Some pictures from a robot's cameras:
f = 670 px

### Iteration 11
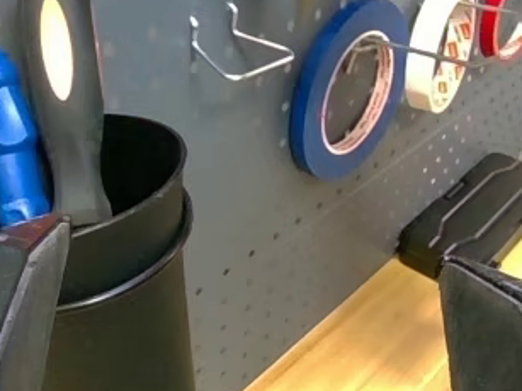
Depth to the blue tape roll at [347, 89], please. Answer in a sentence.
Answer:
The camera is separated from the blue tape roll at [347, 89] by 43.0 centimeters.
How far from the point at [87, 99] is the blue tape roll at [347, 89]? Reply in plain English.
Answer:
Straight-line distance, the blue tape roll at [347, 89] to the point at [87, 99]: 24.6 centimeters.
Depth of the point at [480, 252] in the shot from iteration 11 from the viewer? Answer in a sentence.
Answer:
The camera sees the point at [480, 252] in the shot from iteration 11 at a depth of 59.1 centimeters.

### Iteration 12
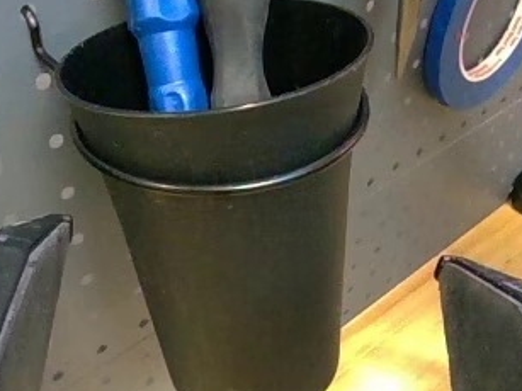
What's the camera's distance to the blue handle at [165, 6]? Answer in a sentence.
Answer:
The estimated depth of the blue handle at [165, 6] from the camera is 19.6 centimeters.

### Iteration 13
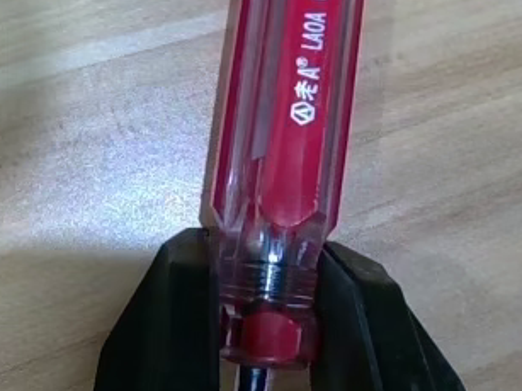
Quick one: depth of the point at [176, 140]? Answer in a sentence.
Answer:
From the viewpoint of this photo, the point at [176, 140] is 12.6 centimeters away.

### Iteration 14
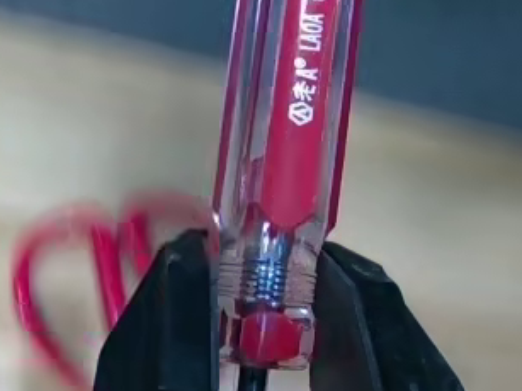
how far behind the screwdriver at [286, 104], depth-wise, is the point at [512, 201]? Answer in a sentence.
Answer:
In this image, the point at [512, 201] is behind the screwdriver at [286, 104] by roughly 25.6 centimeters.
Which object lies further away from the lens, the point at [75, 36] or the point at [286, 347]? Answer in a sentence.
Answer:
Between the point at [286, 347] and the point at [75, 36], the one that lies farther from the camera is the point at [75, 36].
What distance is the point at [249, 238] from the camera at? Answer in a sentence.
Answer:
Measured from the camera, the point at [249, 238] is 10.6 centimeters away.
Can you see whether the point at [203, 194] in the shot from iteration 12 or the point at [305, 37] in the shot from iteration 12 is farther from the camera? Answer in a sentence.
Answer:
Comparing how far the point at [203, 194] in the shot from iteration 12 and the point at [305, 37] in the shot from iteration 12 are from the camera, the farther is the point at [305, 37] in the shot from iteration 12.
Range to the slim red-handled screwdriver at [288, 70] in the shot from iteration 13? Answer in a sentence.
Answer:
The depth at the slim red-handled screwdriver at [288, 70] in the shot from iteration 13 is 10.8 centimeters.
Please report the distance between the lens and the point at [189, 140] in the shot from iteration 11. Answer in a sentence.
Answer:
By my estimate, the point at [189, 140] in the shot from iteration 11 is 33.7 centimeters from the camera.
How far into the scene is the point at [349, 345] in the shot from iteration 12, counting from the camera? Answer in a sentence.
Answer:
Relative to the camera, the point at [349, 345] in the shot from iteration 12 sits at a depth of 49.4 centimeters.
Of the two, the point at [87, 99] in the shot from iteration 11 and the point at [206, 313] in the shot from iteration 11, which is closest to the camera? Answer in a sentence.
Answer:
Measured from the camera, the closer of the point at [87, 99] in the shot from iteration 11 and the point at [206, 313] in the shot from iteration 11 is the point at [87, 99] in the shot from iteration 11.
